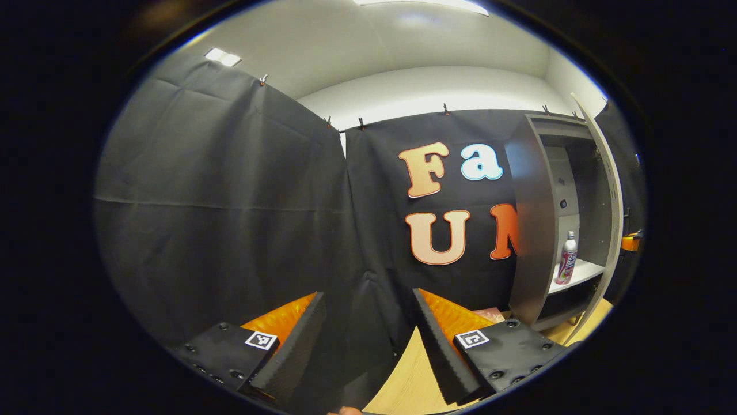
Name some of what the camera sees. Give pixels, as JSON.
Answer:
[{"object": "wooden bench", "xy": [403, 380]}, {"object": "bottle", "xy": [567, 258]}, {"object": "cabinet", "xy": [527, 230]}, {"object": "pale shelf", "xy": [584, 272]}]

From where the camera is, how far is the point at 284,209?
2.030ft

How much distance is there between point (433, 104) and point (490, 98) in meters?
0.60

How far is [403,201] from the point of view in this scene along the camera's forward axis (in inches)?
38.66

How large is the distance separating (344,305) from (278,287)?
39.3 cm

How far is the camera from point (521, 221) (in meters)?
0.54

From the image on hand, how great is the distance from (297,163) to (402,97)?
120.4 cm

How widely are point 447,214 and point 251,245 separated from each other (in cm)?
84.9

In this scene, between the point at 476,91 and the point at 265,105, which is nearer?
the point at 265,105

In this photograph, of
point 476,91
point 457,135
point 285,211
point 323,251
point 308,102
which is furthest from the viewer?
point 308,102

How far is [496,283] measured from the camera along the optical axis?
0.69 metres

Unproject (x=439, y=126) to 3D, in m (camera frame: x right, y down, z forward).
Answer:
(0.419, -0.556, 0.923)

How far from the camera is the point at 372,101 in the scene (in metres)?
1.42

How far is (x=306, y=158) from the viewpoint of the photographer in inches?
30.69

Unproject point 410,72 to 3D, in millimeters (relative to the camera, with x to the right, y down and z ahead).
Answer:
(426, -1560, 1320)

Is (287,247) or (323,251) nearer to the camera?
(287,247)

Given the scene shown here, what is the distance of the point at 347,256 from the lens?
89.8cm

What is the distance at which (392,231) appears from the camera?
1.01 metres
